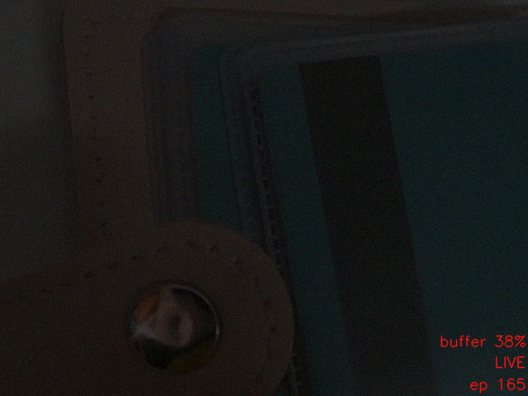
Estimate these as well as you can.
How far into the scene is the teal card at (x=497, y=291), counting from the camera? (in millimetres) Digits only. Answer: 104
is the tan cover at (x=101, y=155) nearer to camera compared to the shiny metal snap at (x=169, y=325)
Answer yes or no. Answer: No.
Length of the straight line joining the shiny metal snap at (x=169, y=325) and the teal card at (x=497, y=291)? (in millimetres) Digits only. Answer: 57
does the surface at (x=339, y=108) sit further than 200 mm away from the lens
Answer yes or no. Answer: No.
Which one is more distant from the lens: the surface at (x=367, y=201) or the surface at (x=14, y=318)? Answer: surface at (x=367, y=201)
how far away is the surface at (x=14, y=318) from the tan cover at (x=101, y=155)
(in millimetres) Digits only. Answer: 31
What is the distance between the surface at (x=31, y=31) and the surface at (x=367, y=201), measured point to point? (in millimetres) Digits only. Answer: 54
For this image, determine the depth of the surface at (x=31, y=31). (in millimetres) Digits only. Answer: 97
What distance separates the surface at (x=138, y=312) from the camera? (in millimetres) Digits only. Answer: 70
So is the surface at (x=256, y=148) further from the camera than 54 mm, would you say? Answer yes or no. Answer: Yes.
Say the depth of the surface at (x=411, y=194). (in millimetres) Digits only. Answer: 102
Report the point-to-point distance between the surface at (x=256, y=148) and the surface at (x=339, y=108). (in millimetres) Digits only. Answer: 15
